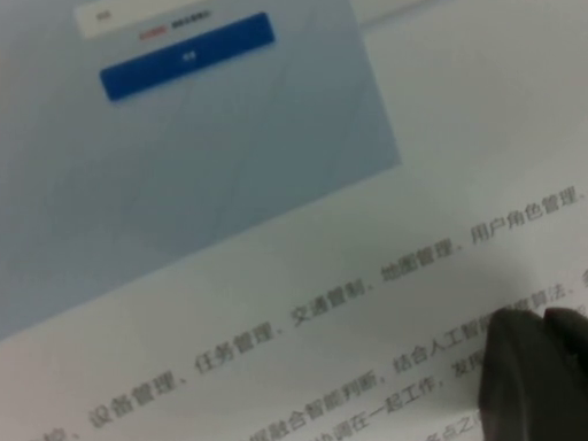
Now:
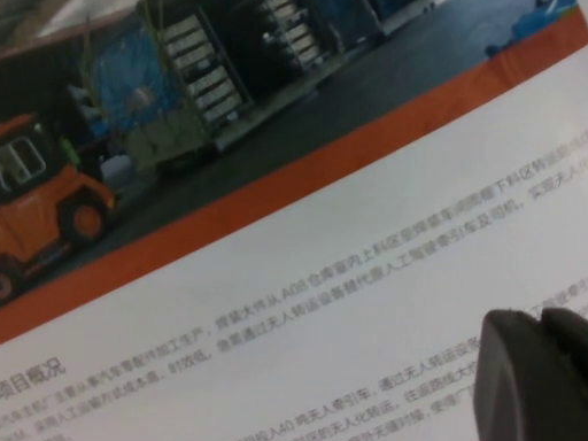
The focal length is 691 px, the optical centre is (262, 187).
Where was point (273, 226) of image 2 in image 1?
[148, 120]
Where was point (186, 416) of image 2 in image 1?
out of view
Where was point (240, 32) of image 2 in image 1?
out of view
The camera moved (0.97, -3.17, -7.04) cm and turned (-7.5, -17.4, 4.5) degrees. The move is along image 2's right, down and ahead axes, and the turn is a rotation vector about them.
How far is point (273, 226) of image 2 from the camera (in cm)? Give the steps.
Same point in image 1: (148, 120)
Lens distortion: small
With the camera's turn undone = (148, 120) rotated by (7.5, 17.4, -4.5) degrees = (351, 28)
Parallax in y = 28 - 226 = -198 px
Pixels from centre = 28 - 187 = -159 px
Depth = (focal length * move down - pixels from centre * move ahead) / parallax = (691 * (-3.17) - (-159) * (-7.04)) / (-198) = (-2190.47 - 1119.36) / (-198) = -3309.83 / (-198) = 16.7 cm
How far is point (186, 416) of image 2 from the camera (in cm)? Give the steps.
Same point in image 1: out of view, so can't triangulate
Depth: about 17.7 cm
